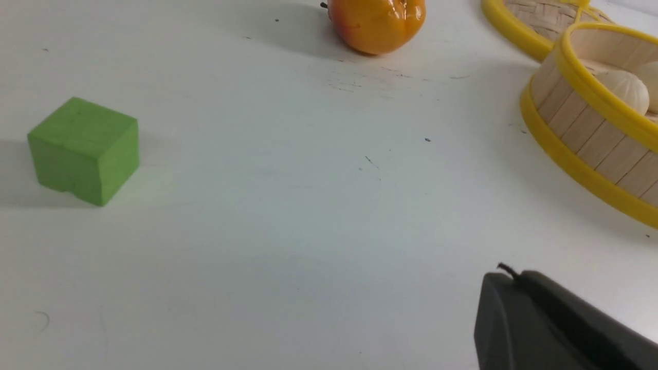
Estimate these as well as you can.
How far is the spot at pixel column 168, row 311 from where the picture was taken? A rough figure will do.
8in from the camera.

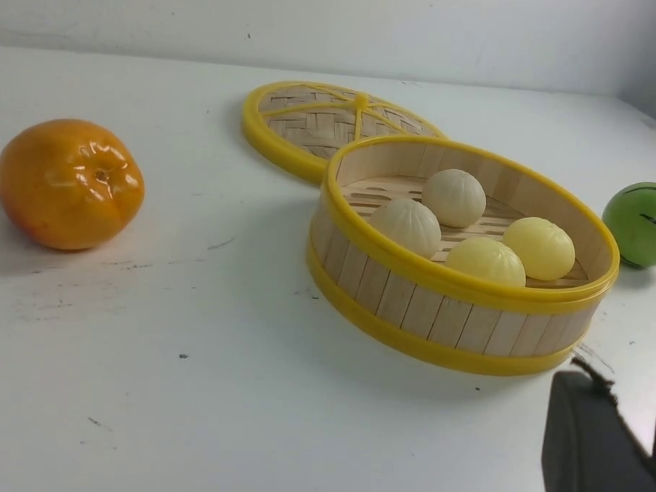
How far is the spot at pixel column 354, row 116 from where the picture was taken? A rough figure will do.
26in from the camera.

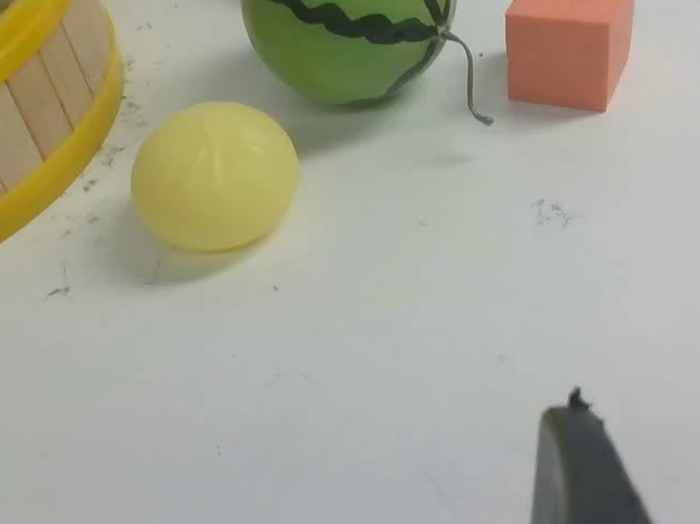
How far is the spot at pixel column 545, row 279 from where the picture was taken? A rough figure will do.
12in from the camera.

